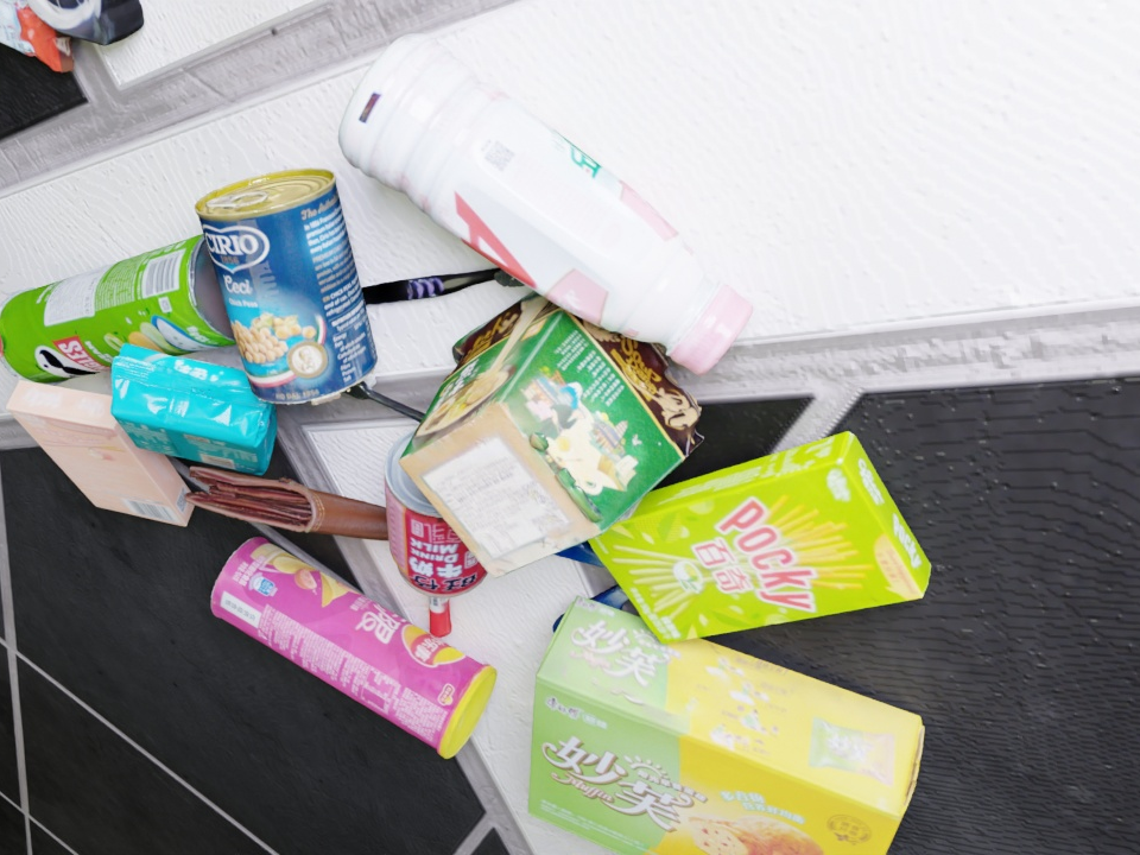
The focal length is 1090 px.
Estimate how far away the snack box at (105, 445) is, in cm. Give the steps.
Edge pixels: (49, 384), (178, 525)
Actual size across the view ≈ 14.2 cm
Apparent size = √((178 − 49)² + (525 − 384)²) = 191 px
Depth = focal length × actual size / apparent size = 1090 × 14.2 / 191 = 81.0 cm
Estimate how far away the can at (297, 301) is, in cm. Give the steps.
Edge pixels: (260, 176), (320, 403)
Actual size across the view ≈ 12.8 cm
Apparent size = √((320 − 260)² + (403 − 176)²) = 235 px
Depth = focal length × actual size / apparent size = 1090 × 12.8 / 235 = 59.4 cm
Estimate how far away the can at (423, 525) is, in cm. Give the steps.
Edge pixels: (392, 448), (470, 589)
Actual size across the view ≈ 9.4 cm
Apparent size = √((470 − 392)² + (589 − 448)²) = 161 px
Depth = focal length × actual size / apparent size = 1090 × 9.4 / 161 = 63.6 cm
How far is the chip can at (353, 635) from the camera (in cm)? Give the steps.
Edge pixels: (220, 572), (479, 720)
Actual size across the view ≈ 21.9 cm
Apparent size = √((479 − 220)² + (720 − 572)²) = 298 px
Depth = focal length × actual size / apparent size = 1090 × 21.9 / 298 = 80.1 cm
